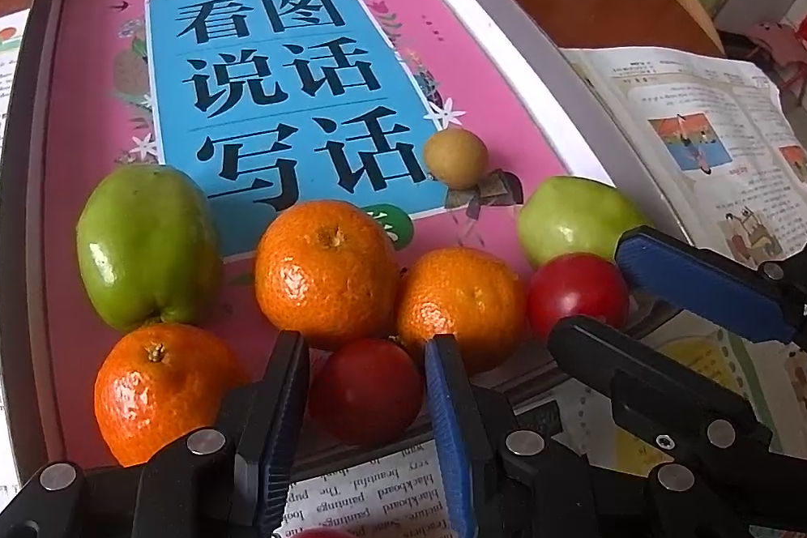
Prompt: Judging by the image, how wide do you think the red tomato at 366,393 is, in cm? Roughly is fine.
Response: 3

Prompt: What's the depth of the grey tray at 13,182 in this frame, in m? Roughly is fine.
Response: 0.13

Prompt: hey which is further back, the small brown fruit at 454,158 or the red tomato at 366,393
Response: small brown fruit

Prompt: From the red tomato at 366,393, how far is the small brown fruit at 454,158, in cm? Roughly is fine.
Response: 10

